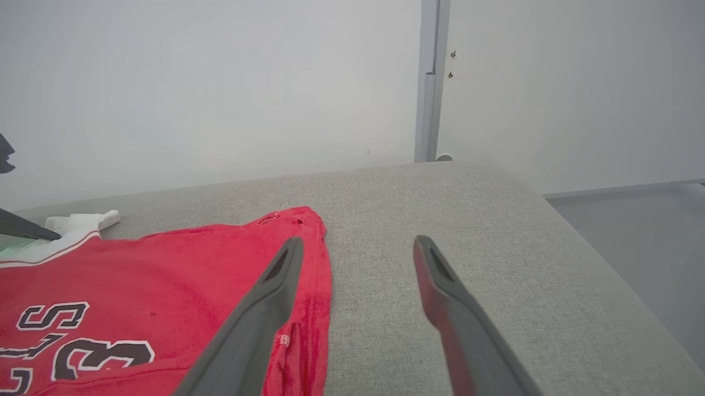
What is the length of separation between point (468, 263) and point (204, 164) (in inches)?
21.47

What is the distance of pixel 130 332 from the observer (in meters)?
0.220

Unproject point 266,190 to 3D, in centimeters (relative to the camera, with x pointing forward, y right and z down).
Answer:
(37.5, -11.7, -1.1)

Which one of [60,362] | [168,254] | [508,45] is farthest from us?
[508,45]

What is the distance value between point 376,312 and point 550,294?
14.8 centimetres

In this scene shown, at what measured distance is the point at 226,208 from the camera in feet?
1.137

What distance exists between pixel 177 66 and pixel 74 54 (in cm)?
16.8

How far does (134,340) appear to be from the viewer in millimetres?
214

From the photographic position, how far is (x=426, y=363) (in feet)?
0.621

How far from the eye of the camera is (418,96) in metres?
0.528

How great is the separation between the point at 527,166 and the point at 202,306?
0.697m

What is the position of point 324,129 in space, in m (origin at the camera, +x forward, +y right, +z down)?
(0.551, -0.054, -0.139)

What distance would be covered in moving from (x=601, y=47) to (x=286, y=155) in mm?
643

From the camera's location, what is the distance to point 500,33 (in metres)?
0.467

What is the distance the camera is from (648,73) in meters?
0.511

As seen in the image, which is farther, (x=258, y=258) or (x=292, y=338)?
(x=258, y=258)

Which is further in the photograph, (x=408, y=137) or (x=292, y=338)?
(x=408, y=137)

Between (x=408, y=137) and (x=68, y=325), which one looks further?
(x=408, y=137)

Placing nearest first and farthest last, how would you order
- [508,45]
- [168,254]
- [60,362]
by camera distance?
[60,362] < [168,254] < [508,45]

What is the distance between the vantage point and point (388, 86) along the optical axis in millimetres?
514

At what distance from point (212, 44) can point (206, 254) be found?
367 mm

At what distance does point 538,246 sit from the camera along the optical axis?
0.865ft

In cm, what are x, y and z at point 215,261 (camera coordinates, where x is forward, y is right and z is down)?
(27.3, -13.7, 6.5)
